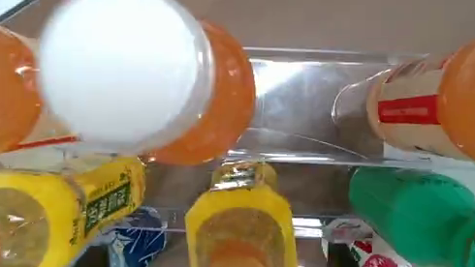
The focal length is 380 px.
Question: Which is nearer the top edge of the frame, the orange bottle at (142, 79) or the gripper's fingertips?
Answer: the orange bottle at (142, 79)

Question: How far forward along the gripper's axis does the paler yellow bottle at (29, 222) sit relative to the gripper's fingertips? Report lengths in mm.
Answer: 32 mm

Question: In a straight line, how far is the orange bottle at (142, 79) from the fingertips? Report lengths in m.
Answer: 0.10 m

